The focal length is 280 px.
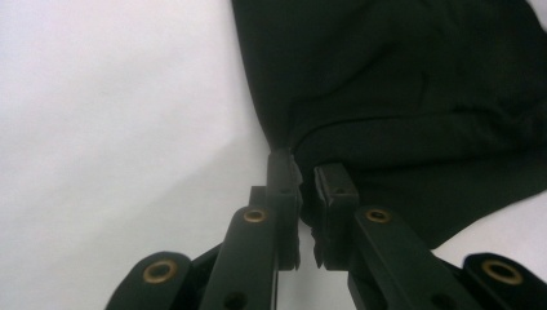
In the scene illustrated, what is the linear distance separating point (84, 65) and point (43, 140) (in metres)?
0.043

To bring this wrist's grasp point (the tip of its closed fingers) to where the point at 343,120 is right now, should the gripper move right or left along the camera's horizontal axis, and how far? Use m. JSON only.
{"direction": "right", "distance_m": 0.028}

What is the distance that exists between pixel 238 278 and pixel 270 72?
0.119 m

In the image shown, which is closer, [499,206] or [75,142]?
[75,142]

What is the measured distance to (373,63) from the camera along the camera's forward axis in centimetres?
17.9

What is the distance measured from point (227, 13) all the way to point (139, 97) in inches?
3.23

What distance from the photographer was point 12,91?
0.404 feet

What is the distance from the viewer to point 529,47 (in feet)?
0.667

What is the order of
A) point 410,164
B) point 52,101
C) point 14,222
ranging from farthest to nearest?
point 410,164, point 52,101, point 14,222

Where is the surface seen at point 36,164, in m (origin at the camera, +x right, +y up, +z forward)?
(-0.096, -0.004, 0.112)

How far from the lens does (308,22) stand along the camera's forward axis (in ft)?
0.558

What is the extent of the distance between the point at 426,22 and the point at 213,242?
0.669 ft

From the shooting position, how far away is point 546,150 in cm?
17.9

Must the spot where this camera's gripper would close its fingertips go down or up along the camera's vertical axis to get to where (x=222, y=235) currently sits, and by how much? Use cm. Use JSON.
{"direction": "down", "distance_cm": 2.6}

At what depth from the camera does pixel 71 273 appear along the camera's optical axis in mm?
99

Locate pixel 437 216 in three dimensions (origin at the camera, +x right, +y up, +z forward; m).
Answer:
(0.091, -0.034, 0.155)

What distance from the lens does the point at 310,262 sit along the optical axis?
0.118 m

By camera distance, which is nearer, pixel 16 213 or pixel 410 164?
pixel 16 213

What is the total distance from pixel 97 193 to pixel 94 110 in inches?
1.59

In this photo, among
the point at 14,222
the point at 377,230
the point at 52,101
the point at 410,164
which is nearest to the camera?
the point at 377,230

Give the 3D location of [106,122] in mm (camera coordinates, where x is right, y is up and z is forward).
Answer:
(-76, 15, 127)

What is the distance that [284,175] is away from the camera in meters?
0.090

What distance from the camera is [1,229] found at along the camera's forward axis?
100 mm

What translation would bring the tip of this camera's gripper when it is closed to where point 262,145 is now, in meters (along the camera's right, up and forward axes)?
(-0.015, 0.012, 0.021)

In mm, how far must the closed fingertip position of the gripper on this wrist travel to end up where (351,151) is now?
38

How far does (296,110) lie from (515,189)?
0.150 meters

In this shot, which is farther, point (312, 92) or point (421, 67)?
point (421, 67)
